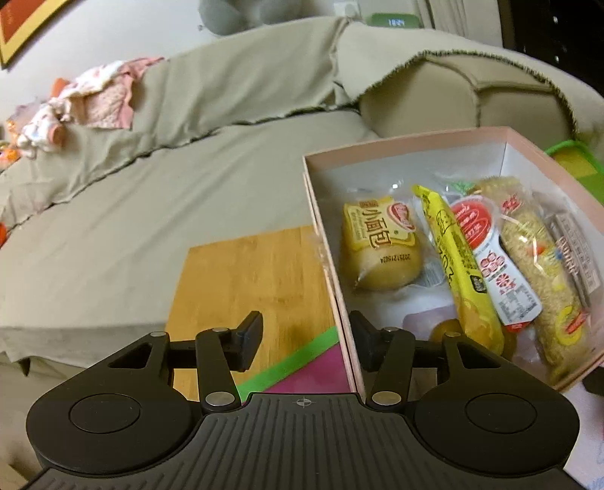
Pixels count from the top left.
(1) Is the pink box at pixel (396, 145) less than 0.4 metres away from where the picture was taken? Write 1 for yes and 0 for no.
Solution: 1
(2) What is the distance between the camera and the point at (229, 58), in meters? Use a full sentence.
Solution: The point at (229, 58) sits 0.532 metres from the camera.
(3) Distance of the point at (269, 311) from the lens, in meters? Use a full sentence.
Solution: The point at (269, 311) has a depth from the camera of 0.181 metres.
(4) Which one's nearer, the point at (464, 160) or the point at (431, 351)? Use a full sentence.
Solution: Of the point at (464, 160) and the point at (431, 351), the one in front from the camera's view is the point at (431, 351).
